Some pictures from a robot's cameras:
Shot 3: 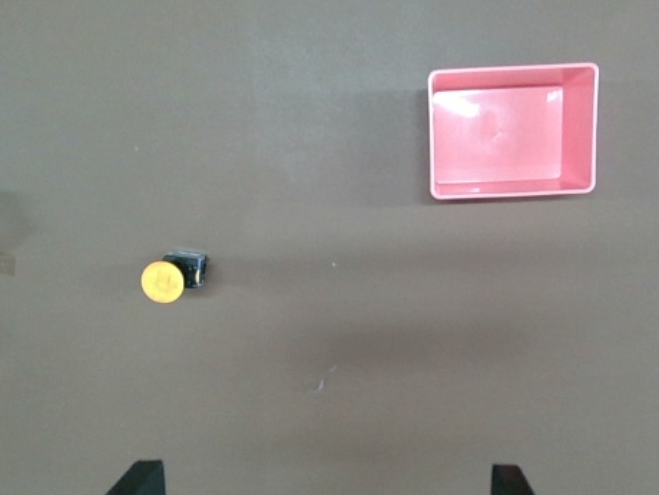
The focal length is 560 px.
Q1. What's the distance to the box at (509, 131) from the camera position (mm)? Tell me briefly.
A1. I'd estimate 540 mm.

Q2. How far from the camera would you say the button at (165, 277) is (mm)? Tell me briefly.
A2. 517 mm from the camera.

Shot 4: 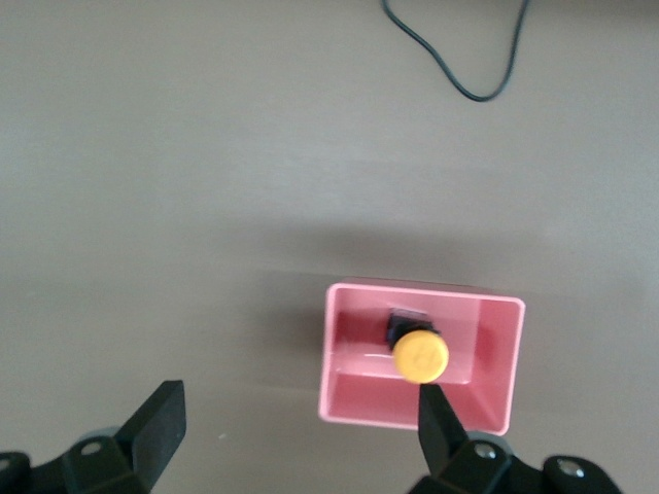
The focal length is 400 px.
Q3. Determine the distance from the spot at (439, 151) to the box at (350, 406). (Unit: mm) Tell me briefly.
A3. roughly 231 mm

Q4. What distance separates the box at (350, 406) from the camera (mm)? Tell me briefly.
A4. 326 mm, roughly.

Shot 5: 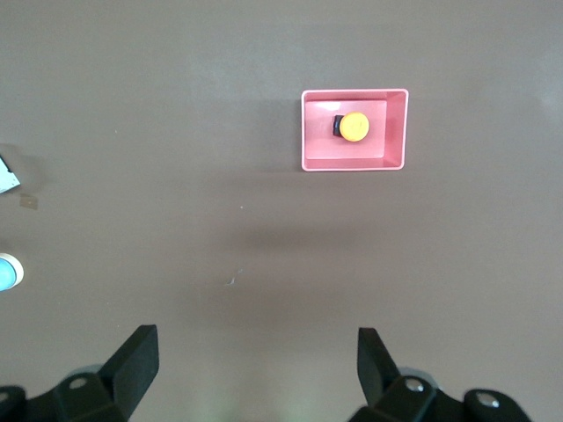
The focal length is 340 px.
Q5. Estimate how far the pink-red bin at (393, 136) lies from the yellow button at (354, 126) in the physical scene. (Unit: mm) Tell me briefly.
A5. Just about 85 mm.

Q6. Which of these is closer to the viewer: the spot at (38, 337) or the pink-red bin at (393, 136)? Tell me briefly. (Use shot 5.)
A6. Closer: the pink-red bin at (393, 136)

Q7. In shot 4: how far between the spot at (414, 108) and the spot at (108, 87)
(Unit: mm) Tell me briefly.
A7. Just about 273 mm.

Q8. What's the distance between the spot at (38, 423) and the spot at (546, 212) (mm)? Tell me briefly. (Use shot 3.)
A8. About 604 mm.

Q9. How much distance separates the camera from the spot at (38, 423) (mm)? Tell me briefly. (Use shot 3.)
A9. 639 mm or so.

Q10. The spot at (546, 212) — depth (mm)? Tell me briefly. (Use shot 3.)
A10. Its depth is about 549 mm.

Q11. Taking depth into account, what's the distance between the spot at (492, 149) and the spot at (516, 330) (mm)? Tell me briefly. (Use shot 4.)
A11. approx 157 mm

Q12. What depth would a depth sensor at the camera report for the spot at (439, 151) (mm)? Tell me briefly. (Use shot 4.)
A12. Depth: 348 mm.

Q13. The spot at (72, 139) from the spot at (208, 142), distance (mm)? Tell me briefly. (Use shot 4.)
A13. About 127 mm apart.

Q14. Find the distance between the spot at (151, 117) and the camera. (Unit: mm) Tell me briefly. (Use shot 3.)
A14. It's roughly 573 mm from the lens.

